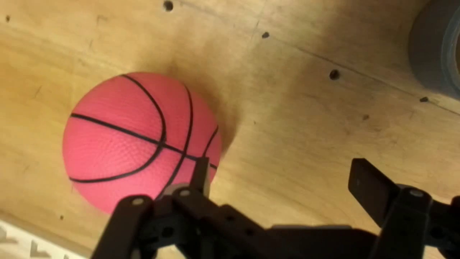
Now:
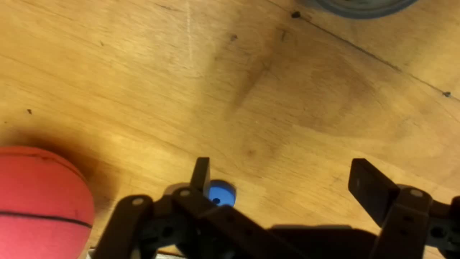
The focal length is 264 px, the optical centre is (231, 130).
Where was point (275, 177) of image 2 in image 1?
hidden
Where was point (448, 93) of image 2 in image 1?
out of view
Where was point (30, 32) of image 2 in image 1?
hidden
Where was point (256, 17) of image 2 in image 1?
[387, 101]
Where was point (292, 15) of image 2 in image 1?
[421, 100]
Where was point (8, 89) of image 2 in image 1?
hidden
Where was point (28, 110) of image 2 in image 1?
hidden
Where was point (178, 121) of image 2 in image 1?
[307, 183]
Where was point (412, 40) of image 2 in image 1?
out of view
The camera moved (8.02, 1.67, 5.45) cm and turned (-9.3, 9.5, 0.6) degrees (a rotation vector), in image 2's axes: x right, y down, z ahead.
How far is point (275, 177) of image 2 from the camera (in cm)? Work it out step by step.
In image 1: hidden, so can't triangulate
Depth ~ 26.3 cm
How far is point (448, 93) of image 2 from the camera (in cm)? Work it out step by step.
In image 1: out of view, so can't triangulate
Depth ~ 21.8 cm
